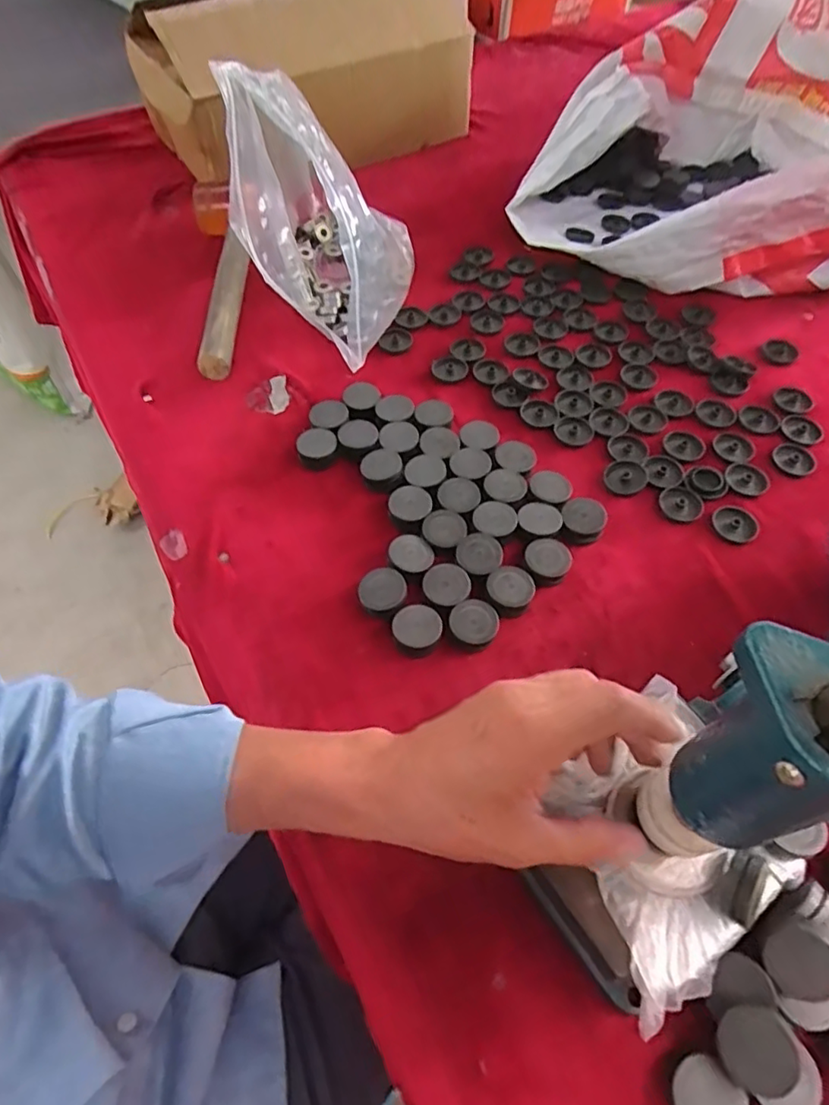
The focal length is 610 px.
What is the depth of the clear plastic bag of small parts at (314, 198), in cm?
55.5
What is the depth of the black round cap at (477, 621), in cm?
41.3
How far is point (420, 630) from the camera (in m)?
0.400
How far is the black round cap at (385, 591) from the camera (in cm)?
42.8
